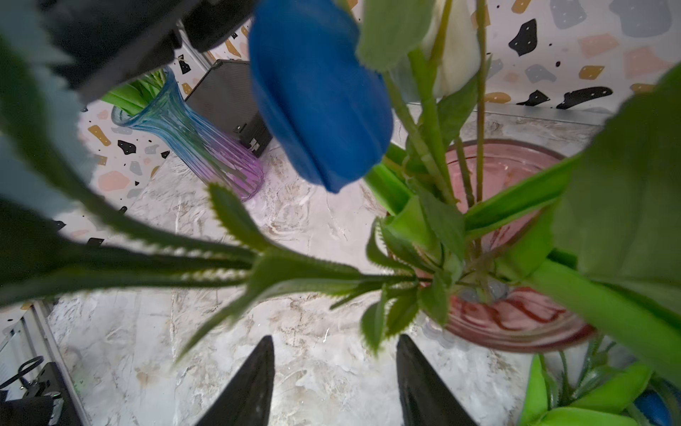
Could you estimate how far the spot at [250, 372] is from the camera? 7.4 centimeters
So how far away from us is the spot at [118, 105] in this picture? 31.7 centimeters
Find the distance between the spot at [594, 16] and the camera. 27.6 centimeters
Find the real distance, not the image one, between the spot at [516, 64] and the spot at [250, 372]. 47.5 centimeters
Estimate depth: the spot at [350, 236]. 37.4 centimeters
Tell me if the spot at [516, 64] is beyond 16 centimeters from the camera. yes
